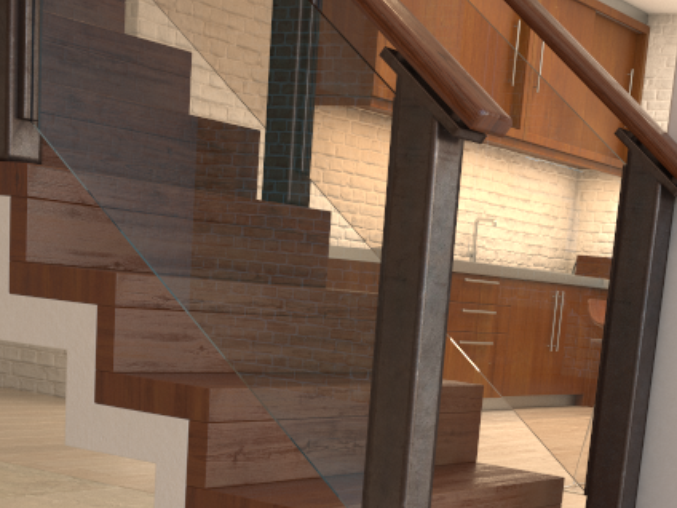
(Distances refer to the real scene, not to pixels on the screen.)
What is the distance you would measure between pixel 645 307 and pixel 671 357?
142 millimetres

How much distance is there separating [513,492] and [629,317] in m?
0.47

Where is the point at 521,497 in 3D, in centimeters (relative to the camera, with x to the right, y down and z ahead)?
(41, 53, 314)

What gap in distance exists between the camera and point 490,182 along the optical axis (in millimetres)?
3422

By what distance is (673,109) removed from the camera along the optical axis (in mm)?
3224

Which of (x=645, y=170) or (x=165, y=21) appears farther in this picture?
(x=645, y=170)

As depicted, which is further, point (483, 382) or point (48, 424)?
point (483, 382)

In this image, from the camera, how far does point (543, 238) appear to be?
3.33 m

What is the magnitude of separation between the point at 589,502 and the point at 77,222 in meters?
1.27

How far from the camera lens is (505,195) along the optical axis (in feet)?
11.1

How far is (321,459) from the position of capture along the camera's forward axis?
8.39 ft

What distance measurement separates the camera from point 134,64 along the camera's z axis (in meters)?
2.87

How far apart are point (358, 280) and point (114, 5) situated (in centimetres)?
76

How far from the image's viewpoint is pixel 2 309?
9.85 ft

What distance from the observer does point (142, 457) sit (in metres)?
2.76

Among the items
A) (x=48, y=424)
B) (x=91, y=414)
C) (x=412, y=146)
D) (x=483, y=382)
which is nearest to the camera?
(x=412, y=146)

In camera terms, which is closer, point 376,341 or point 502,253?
point 376,341

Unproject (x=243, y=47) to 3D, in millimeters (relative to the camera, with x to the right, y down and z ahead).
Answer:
(-164, -351, 2711)

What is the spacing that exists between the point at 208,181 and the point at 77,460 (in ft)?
9.27

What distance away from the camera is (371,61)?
365 cm

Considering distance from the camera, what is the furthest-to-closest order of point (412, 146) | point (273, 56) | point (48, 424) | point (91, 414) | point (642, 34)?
1. point (642, 34)
2. point (48, 424)
3. point (91, 414)
4. point (273, 56)
5. point (412, 146)

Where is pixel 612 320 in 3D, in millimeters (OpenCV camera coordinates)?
(611, 138, 3166)

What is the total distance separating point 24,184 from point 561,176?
1.18 metres
